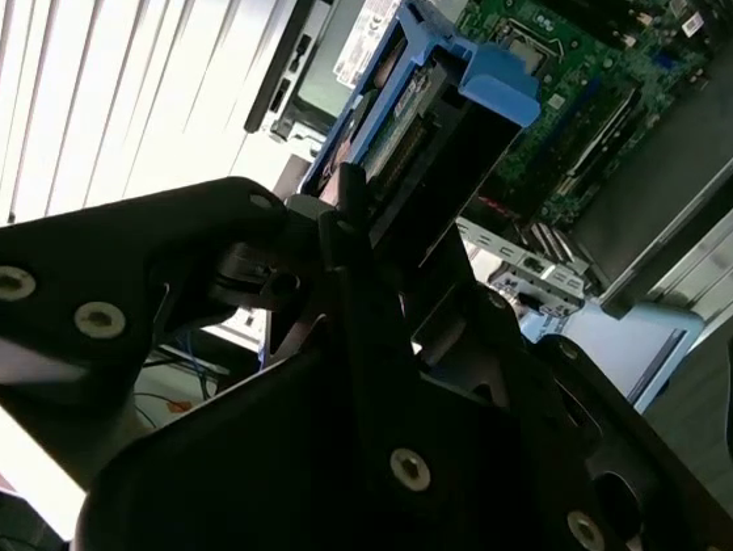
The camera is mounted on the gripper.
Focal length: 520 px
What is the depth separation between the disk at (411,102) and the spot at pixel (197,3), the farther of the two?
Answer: 13.5 inches, approximately.
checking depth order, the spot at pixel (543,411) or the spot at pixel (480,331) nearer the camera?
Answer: Pretty sure it's the spot at pixel (543,411).
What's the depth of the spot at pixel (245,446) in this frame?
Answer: Its depth is about 2.6 inches.
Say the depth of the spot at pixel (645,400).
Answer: That's 27.8 inches.
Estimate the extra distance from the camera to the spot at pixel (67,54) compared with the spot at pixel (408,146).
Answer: The spot at pixel (67,54) sits 15.0 inches further back.
